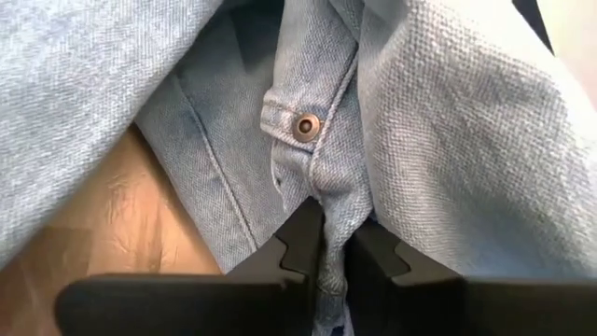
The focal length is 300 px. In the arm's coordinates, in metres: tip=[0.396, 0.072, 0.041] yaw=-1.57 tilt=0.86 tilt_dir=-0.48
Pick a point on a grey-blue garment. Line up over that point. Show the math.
Grey-blue garment: at (331, 200)
Where the gripper would land: (328, 220)
Gap right in the image ≈ -0.010 m
Gap up in the image ≈ 0.002 m
Image right, in the arm's axes = (cos(yaw), sin(yaw)) = (cos(-1.57), sin(-1.57)) = (0.001, -1.000)
Image up, in the arm's axes = (-sin(yaw), cos(yaw)) = (1.000, 0.001)
Move = gap right · image right + gap up · image up = -0.010 · (0.001, -1.000) + 0.002 · (1.000, 0.001) = (0.002, 0.010) m
Target = tip + move = (0.396, 0.072) + (0.002, 0.010) = (0.398, 0.082) m
Length of the move = √(0.002² + 0.010²) = 0.010 m
Lined up already (within 0.02 m)? 0.010 < 0.02, so yes
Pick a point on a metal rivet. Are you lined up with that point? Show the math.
Metal rivet: at (305, 126)
Where the gripper would land: (328, 220)
Gap right in the image ≈ -0.020 m
Gap up in the image ≈ 0.025 m
Image right, in the arm's axes = (cos(yaw), sin(yaw)) = (cos(-1.57), sin(-1.57)) = (0.001, -1.000)
Image up, in the arm's axes = (-sin(yaw), cos(yaw)) = (1.000, 0.001)
Move = gap right · image right + gap up · image up = -0.020 · (0.001, -1.000) + 0.025 · (1.000, 0.001) = (0.025, 0.020) m
Target = tip + move = (0.396, 0.072) + (0.025, 0.020) = (0.421, 0.092) m
Length of the move = √(0.025² + 0.020²) = 0.032 m
Lined up (within 0.02 m)? 0.032 ≥ 0.02, so no
